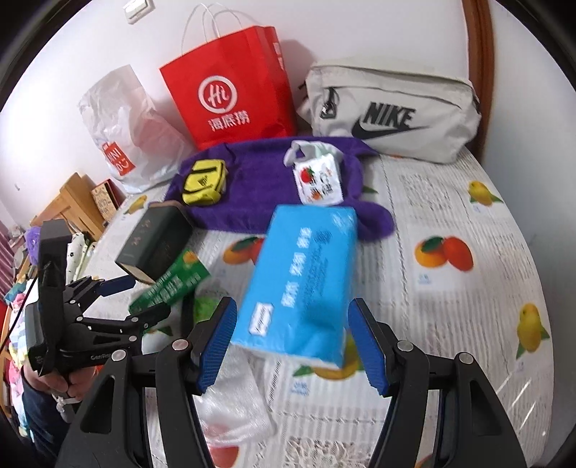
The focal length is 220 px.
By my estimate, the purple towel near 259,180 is 377mm from the camera.
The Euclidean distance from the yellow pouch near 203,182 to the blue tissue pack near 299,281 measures 293mm.
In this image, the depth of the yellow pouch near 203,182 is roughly 372mm.
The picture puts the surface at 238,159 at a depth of 439mm.
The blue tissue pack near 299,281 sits 180mm from the camera.
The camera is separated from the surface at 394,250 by 242mm.
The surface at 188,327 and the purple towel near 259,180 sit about 269mm from each other.
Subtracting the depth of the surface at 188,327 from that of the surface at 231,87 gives 124mm.
